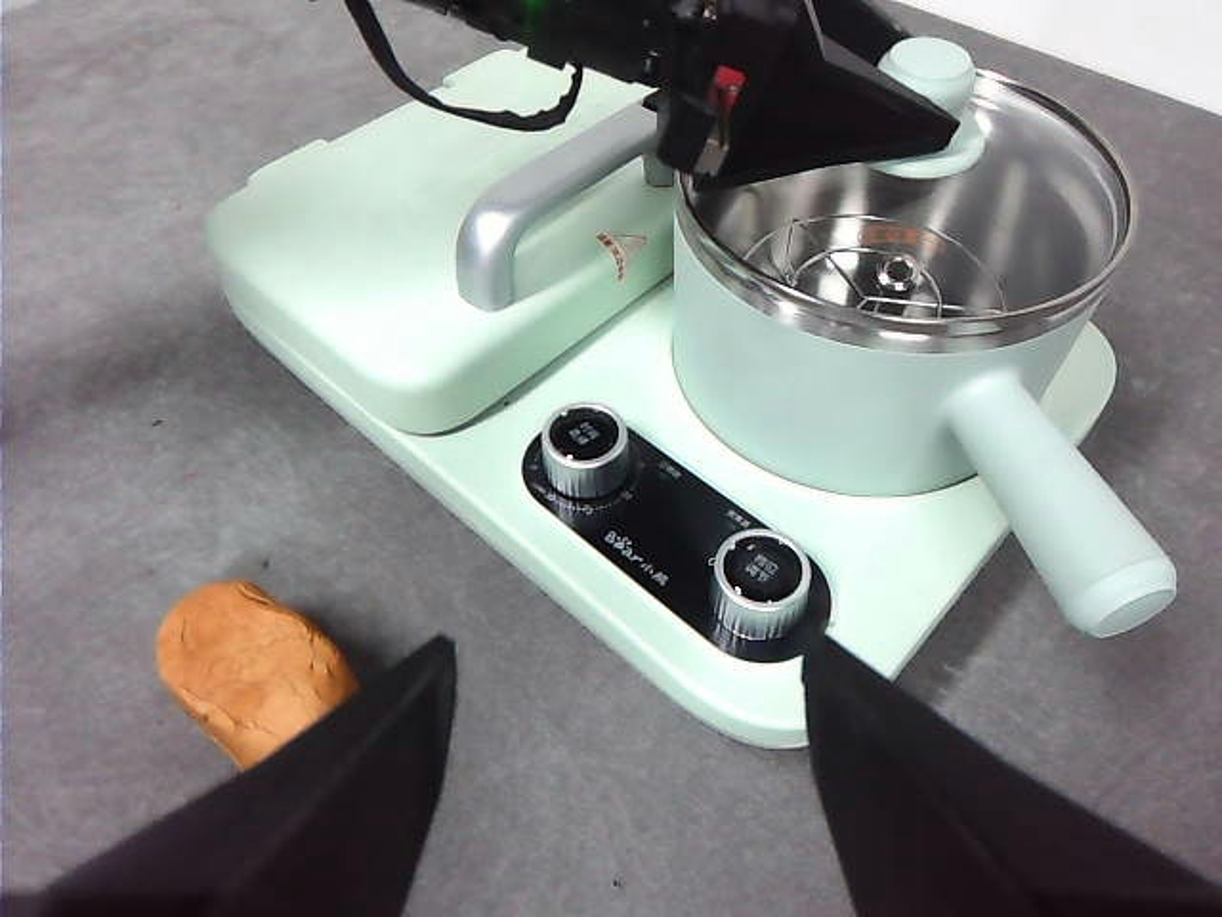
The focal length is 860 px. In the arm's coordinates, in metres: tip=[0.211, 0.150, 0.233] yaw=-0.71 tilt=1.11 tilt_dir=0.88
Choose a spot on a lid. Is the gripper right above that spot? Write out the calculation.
Lid: at (875, 276)
Going straight down, the gripper lands: below the image
Error right in the image ≈ 0.097 m
Error up in the image ≈ 0.232 m
Image right, in the arm's axes = (cos(yaw), sin(yaw)) = (cos(-0.71), sin(-0.71)) = (0.758, -0.652)
Image up, in the arm's axes = (-sin(yaw), cos(yaw)) = (0.652, 0.758)
Move = error right × image right + error up × image up = 0.097 × (0.758, -0.652) + 0.232 × (0.652, 0.758) = (0.225, 0.113) m
Target = tip + move = (0.211, 0.150) + (0.225, 0.113) = (0.436, 0.263) m
Length of the move = √(0.225² + 0.113²) = 0.252 m
Lined up (within 0.02 m)? 0.252 ≥ 0.02, so no
